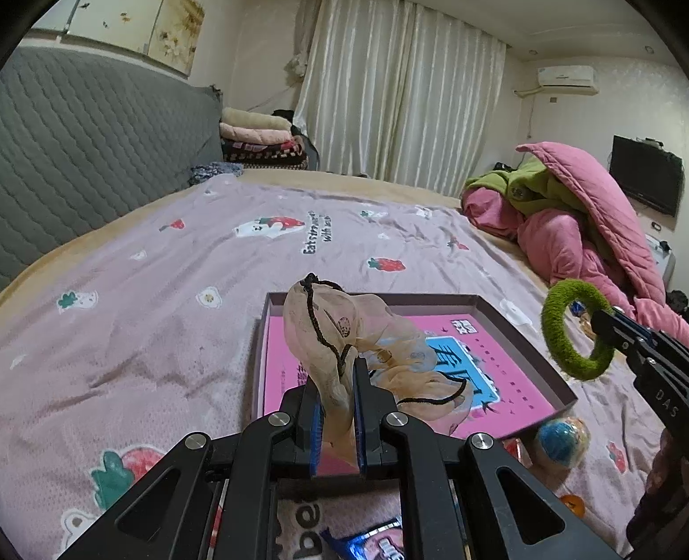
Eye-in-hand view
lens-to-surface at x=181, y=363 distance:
8.9 inches
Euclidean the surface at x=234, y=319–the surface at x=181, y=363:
3.4 inches
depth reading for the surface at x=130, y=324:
9.5 inches
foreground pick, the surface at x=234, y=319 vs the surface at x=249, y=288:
The surface at x=234, y=319
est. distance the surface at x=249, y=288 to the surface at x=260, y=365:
6.5 inches
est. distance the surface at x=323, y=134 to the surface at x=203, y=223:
90.8 inches
